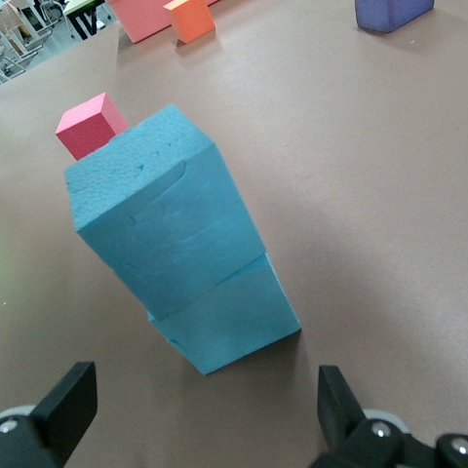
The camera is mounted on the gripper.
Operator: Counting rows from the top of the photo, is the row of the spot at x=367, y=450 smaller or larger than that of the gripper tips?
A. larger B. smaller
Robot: A. larger
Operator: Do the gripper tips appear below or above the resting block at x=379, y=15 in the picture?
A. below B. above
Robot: A. below
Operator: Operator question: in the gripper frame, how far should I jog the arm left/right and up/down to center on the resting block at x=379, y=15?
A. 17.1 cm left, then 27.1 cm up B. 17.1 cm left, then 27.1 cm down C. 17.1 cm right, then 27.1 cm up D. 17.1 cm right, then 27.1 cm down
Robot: C. 17.1 cm right, then 27.1 cm up
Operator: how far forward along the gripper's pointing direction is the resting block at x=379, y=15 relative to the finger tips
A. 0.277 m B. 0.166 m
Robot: A. 0.277 m
